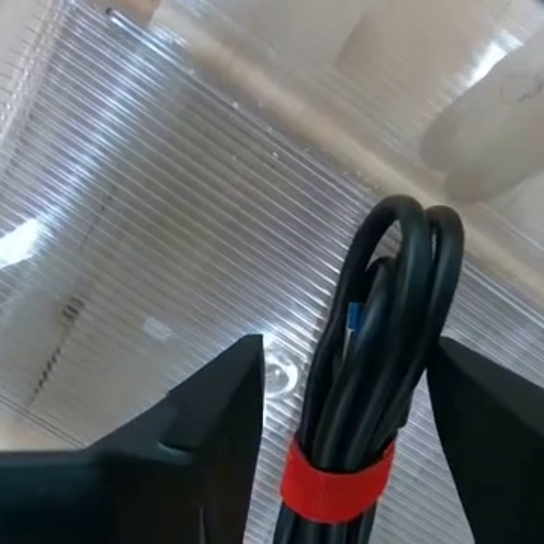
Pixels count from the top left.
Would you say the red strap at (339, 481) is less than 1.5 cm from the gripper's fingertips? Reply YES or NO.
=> NO
